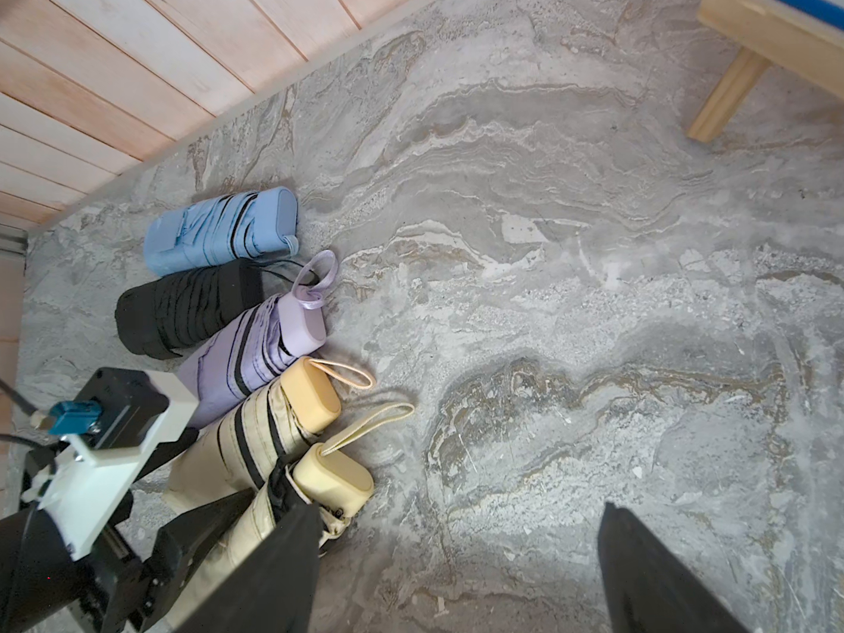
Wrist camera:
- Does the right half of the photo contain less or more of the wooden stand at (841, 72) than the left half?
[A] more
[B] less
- A
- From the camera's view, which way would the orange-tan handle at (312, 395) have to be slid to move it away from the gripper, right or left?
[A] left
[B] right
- A
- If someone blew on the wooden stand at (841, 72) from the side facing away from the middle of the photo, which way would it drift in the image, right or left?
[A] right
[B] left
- B
